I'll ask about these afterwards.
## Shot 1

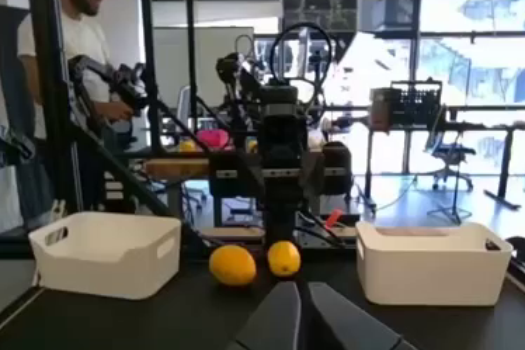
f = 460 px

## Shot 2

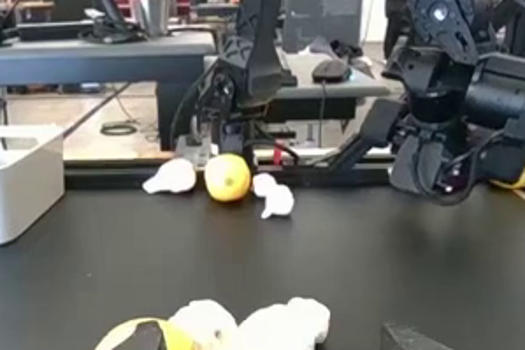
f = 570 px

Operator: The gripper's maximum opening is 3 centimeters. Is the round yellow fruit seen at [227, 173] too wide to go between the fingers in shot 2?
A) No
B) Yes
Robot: B
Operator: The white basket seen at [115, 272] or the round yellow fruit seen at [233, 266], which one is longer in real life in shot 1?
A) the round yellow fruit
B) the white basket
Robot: B
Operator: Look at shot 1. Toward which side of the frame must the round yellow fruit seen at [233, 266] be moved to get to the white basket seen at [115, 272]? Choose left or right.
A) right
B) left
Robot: B
